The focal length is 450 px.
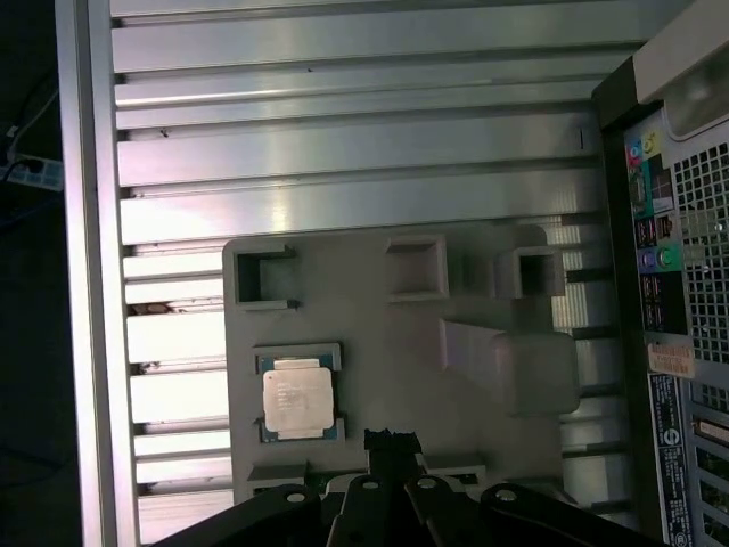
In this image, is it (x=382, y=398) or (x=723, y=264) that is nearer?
(x=723, y=264)

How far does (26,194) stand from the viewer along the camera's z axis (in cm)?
109.4

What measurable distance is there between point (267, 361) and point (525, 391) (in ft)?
0.56

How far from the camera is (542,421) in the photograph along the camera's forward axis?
0.30 meters

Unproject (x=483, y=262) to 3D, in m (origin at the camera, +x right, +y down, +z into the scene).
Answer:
(0.080, -0.011, 0.302)

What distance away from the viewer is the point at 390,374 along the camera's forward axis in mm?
297

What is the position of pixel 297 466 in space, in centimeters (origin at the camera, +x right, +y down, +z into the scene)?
(-4.3, 12.1, 28.9)

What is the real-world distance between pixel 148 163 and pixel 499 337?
0.851 feet

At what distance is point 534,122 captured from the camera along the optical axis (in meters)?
0.31

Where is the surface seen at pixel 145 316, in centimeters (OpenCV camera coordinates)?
(-14.7, 2.5, 30.0)

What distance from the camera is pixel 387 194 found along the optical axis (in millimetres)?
307

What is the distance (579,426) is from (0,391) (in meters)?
1.31

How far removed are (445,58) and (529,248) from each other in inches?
5.88

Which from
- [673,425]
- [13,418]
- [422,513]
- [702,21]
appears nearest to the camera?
[422,513]

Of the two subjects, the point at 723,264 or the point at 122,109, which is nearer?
the point at 723,264

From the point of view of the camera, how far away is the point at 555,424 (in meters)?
0.30

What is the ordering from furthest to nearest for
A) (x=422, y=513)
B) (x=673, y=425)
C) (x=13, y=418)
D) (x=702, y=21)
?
(x=13, y=418)
(x=673, y=425)
(x=702, y=21)
(x=422, y=513)

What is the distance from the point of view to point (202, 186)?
1.004 ft

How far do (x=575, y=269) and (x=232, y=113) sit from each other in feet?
0.85

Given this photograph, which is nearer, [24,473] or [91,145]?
[91,145]

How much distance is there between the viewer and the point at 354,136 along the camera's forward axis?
30.8cm

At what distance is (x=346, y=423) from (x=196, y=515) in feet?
0.39

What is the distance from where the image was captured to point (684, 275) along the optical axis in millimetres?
252
